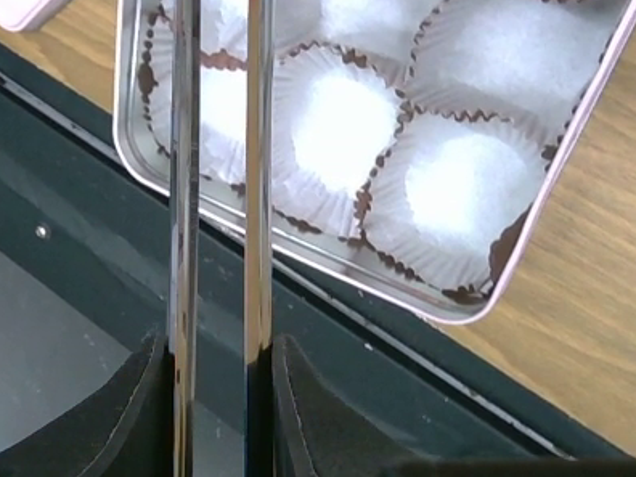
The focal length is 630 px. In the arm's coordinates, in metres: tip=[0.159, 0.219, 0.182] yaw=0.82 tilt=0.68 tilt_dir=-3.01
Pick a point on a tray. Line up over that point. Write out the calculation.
Tray: at (347, 260)
Going straight down, the gripper lands at: (417, 177)
Gap right in the image ≈ -0.024 m
Gap up in the image ≈ -0.039 m
Image right, in the arm's axes = (cos(yaw), sin(yaw)) = (cos(0.82), sin(0.82)) = (0.682, 0.731)
Image up, in the arm's axes = (-sin(yaw), cos(yaw)) = (-0.731, 0.682)
Move = gap right * image right + gap up * image up = -0.024 * (0.682, 0.731) + (-0.039) * (-0.731, 0.682) = (0.012, -0.044) m
New position = tip + move = (0.159, 0.219) + (0.012, -0.044) = (0.171, 0.175) m
Distance to move = sqrt(0.012^2 + (-0.044)^2) = 0.046 m
Lined up already (within 0.02 m)? 0.046 >= 0.02, so no
